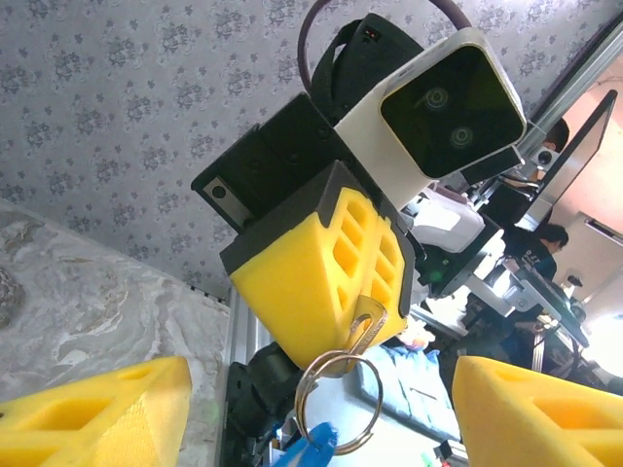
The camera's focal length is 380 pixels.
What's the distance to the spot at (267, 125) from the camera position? 15.1 cm
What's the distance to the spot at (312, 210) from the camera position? 11.3 cm
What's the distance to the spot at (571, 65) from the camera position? 69.1 cm
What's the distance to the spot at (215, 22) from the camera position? 59.2 cm
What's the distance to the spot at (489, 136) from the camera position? 14.3 cm
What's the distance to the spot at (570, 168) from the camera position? 59.8 cm
